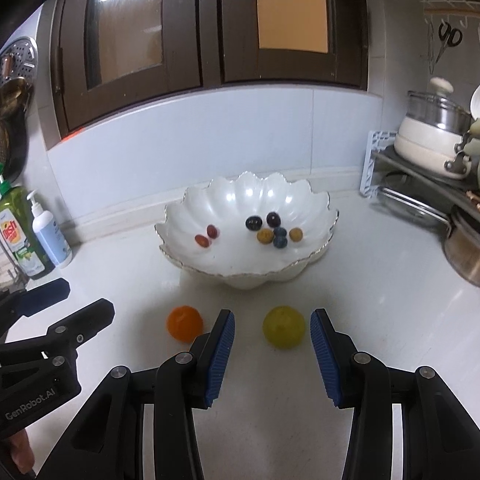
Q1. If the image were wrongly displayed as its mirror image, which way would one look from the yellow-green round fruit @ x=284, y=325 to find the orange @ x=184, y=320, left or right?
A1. Right.

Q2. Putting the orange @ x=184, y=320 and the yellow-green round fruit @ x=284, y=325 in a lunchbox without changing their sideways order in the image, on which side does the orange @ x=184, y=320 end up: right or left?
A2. Left.

